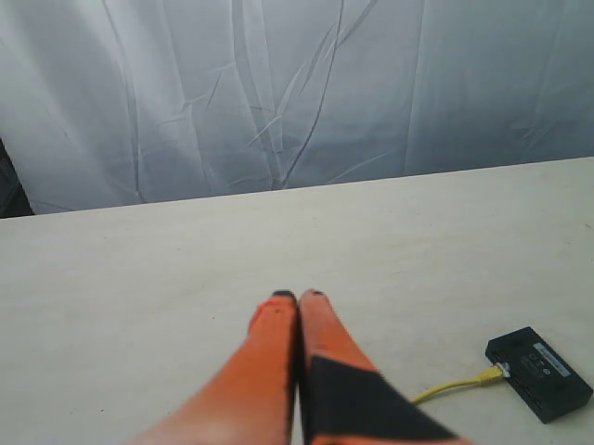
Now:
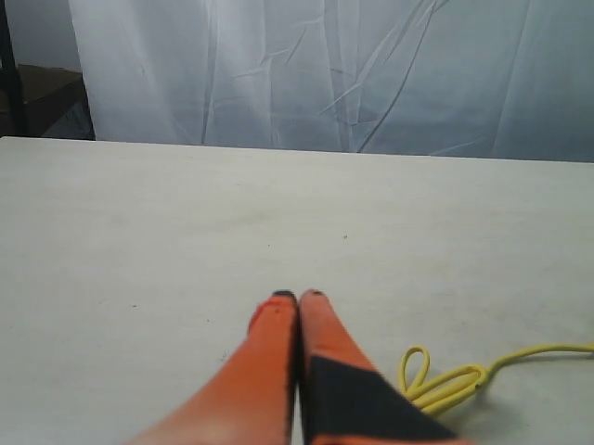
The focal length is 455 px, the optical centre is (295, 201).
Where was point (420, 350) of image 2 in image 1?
hidden
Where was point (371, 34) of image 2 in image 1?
[283, 73]
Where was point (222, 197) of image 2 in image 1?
[165, 267]
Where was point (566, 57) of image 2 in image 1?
[458, 72]
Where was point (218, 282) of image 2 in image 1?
[174, 368]
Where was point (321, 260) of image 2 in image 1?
hidden
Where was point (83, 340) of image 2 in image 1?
out of view
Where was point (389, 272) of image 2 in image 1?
hidden
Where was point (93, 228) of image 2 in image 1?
[49, 328]
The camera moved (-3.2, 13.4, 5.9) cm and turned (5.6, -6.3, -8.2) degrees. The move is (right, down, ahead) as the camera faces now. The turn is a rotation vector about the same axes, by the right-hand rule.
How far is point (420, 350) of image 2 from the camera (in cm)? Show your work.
In image 1: hidden, so can't triangulate
Depth by eye ≈ 34.3 cm
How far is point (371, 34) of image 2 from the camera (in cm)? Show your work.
In image 1: (283, 73)
Lens distortion: small
Without the rotation = (283, 73) rotated by (-5.6, 6.3, 8.2) degrees = (348, 122)
Disparity in y = 122 - 34 = 88 px
Pixels from centre = 122 - 201 = -79 px
Depth = (focal length * move down - pixels from centre * move ahead) / disparity = (455 * 13.4 - (-79) * 5.9) / 88 = (6097 - (-466.1)) / 88 = 6563.1 / 88 = 74.6 cm
